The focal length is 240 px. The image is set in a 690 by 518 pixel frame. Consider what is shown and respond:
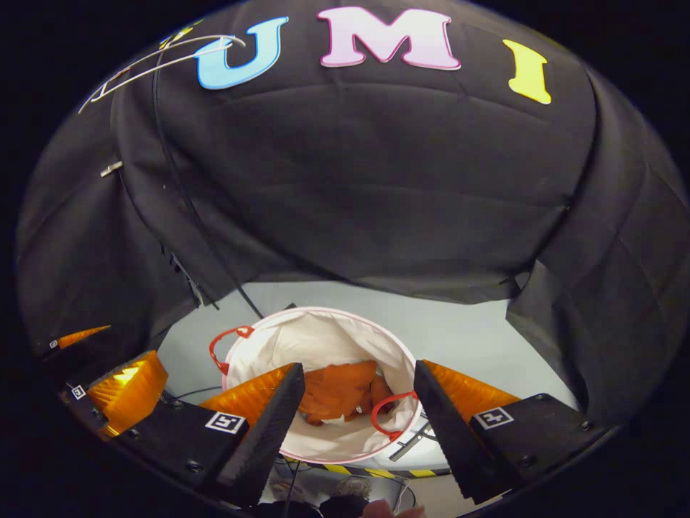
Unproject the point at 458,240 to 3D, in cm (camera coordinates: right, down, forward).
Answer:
(45.2, -8.6, 84.8)

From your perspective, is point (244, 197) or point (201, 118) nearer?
point (201, 118)

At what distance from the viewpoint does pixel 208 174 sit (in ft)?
2.31

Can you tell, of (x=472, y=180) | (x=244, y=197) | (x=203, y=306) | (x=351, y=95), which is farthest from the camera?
(x=203, y=306)

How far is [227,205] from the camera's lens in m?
0.84

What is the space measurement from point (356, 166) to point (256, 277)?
1.03m

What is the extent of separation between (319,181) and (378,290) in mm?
857

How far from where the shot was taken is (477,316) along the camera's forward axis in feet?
3.62

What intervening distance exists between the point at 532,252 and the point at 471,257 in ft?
1.09

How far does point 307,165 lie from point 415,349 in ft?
3.44

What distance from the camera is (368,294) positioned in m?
1.38

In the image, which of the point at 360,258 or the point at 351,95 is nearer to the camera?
the point at 351,95

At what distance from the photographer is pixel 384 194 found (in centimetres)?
71.4

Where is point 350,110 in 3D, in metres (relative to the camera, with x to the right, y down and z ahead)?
(0.008, -0.435, 0.483)

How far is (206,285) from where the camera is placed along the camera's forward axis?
1.18 meters

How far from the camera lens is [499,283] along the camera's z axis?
1.10m

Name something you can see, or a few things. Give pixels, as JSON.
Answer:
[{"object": "red handle", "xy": [226, 349]}]

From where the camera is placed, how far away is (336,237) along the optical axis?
930mm
